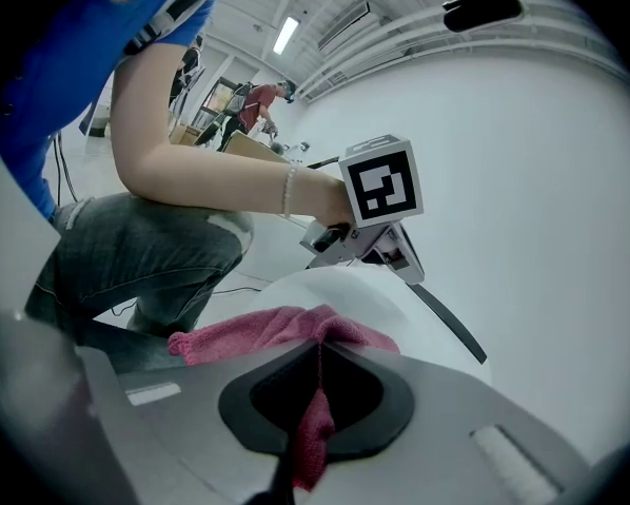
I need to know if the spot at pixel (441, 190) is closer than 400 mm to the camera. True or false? False
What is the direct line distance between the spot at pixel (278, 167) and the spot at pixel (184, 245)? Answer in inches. 5.7 in
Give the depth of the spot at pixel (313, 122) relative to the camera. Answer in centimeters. 242.1 cm
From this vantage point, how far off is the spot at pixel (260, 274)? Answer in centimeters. 87.3 cm
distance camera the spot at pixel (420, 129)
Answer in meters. 0.774 m
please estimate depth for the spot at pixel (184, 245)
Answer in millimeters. 163 mm
